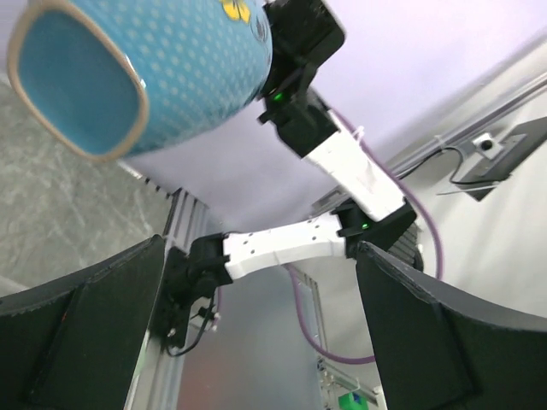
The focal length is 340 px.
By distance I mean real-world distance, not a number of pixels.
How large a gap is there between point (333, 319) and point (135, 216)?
828mm

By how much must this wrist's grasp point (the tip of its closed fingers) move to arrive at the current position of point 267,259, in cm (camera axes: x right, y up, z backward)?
(-0.1, -6.6, -38.9)

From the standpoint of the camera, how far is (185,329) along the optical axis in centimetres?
57.8

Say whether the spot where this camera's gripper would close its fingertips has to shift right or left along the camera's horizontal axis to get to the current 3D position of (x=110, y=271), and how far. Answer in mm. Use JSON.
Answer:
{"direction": "left", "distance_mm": 44}

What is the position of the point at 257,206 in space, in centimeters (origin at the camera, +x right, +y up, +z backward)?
(-3.8, 0.2, -87.8)

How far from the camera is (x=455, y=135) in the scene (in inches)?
28.91

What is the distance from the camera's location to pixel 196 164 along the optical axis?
2.590 feet

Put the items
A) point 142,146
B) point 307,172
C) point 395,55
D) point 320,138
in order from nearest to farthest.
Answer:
1. point 142,146
2. point 320,138
3. point 395,55
4. point 307,172

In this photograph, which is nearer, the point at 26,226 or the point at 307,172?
the point at 26,226

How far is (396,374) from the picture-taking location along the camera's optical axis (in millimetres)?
101

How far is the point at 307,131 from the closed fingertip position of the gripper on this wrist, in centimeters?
25.2

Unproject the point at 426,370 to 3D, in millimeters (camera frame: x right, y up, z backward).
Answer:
(38, -40, -81)

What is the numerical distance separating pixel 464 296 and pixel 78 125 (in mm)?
136

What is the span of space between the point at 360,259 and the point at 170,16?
4.71 inches

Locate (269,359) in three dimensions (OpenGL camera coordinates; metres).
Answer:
(-0.006, -0.336, -0.735)

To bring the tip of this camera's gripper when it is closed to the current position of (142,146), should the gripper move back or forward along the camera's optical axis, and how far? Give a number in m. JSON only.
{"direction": "back", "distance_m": 0.025}

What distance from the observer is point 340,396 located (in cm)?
86.2

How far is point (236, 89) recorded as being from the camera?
0.502 ft

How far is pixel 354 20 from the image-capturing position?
639mm

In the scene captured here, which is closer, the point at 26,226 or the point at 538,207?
the point at 26,226

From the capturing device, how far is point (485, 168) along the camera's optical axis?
0.692 meters

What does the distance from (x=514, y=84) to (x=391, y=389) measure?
0.850m

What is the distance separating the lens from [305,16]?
0.307 metres

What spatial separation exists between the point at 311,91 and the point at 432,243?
907mm

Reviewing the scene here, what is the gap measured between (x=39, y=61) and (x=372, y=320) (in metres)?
0.149

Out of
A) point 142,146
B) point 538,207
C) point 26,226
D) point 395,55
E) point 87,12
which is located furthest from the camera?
point 538,207

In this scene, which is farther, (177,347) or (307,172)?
(307,172)
